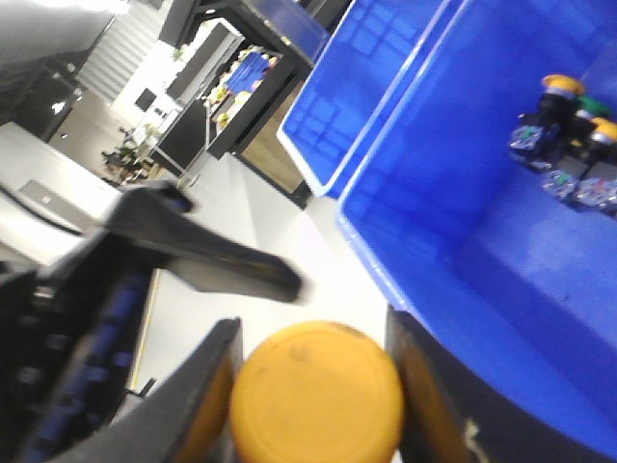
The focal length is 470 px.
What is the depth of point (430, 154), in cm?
51.3
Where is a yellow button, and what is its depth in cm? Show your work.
Pixel: (318, 394)
Edge pixels: (232, 392), (401, 392)
Apparent size = 401 − 232 = 169 px
Real size ≈ 3.4 cm
Distance = focal length × real size ÷ apparent size = 470 × 3.4 ÷ 169 = 9.5 cm
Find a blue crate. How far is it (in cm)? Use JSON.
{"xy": [504, 270], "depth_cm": 49.1}
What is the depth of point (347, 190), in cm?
51.1
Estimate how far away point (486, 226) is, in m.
0.540
